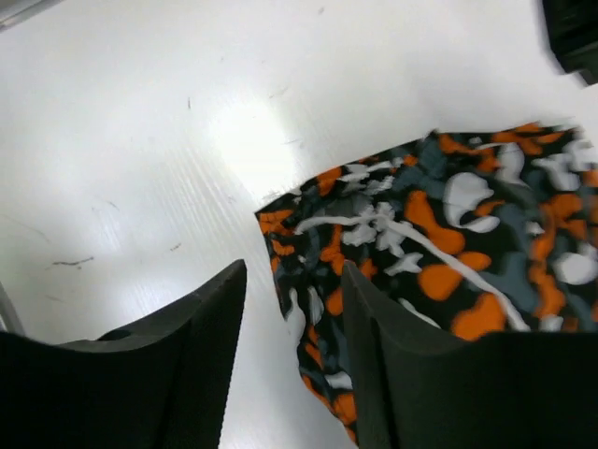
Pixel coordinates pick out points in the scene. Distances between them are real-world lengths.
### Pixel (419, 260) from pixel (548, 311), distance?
About 10.7 centimetres apart.

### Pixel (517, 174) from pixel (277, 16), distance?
About 28.0 centimetres apart.

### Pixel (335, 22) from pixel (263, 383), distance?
About 35.4 centimetres apart.

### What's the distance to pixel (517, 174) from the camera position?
Looks like 33.8 centimetres.

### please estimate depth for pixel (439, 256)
Roughly 26.8 centimetres.

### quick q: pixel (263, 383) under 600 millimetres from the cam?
Yes.

